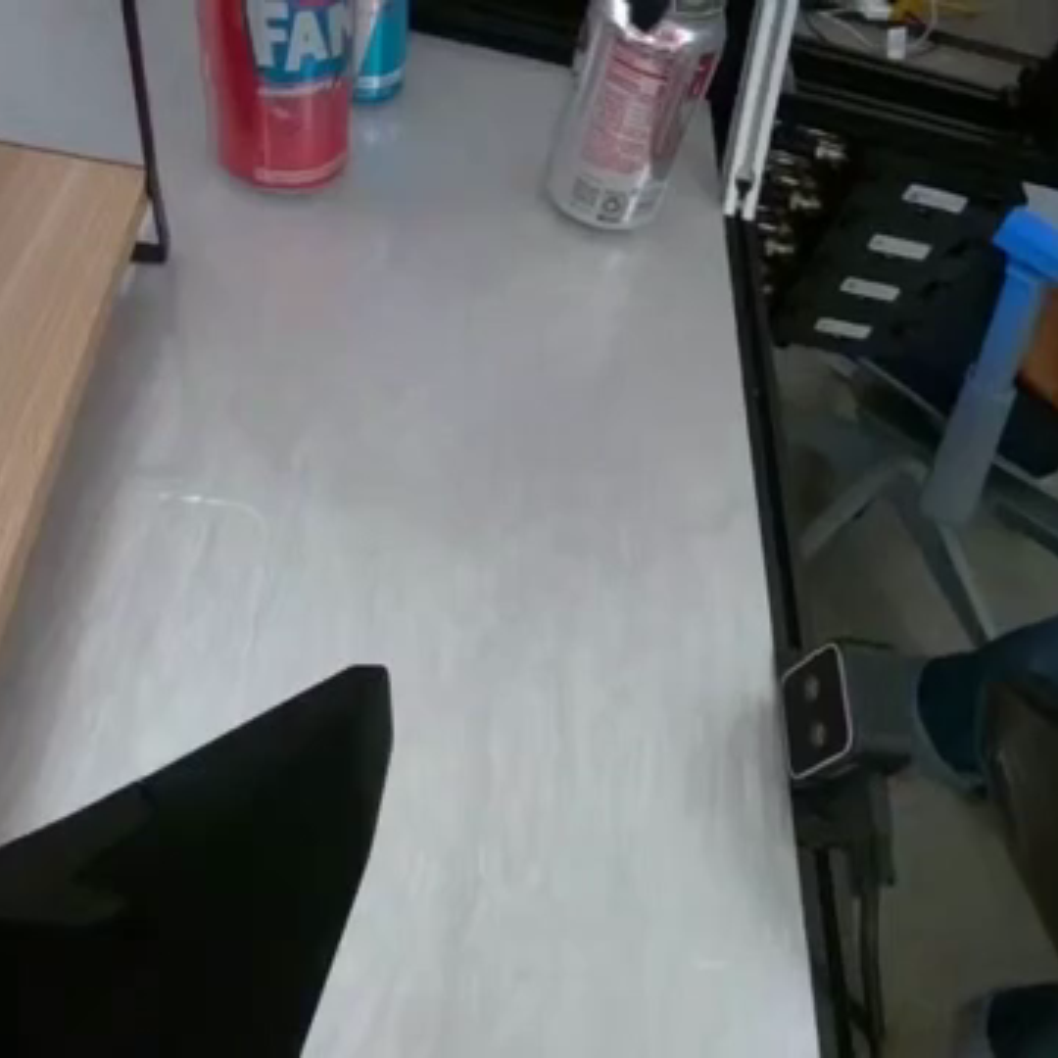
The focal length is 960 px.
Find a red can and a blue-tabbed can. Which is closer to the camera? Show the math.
Red can: at (277, 42), depth: about 39.3 cm
Blue-tabbed can: at (389, 45), depth: about 49.1 cm
Depths: 39.3 < 49.1
Closer to the camera: red can
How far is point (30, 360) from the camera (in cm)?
32.9
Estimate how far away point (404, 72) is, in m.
0.539
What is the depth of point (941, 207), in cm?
66.4
